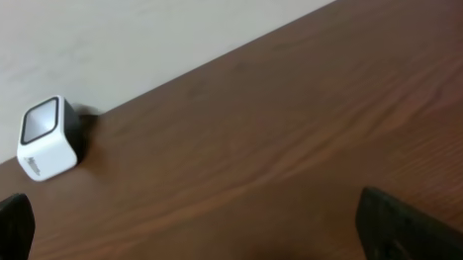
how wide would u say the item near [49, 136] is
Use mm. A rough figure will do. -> That'd be about 119mm.
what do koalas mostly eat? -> Koalas mostly eat eucalyptus leaves.
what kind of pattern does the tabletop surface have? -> It has a streaky, wood-grain-like pattern.
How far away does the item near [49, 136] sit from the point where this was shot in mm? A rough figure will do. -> The depth is 487mm.
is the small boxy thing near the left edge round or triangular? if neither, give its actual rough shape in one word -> Square
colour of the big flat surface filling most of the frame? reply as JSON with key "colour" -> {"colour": "brown"}
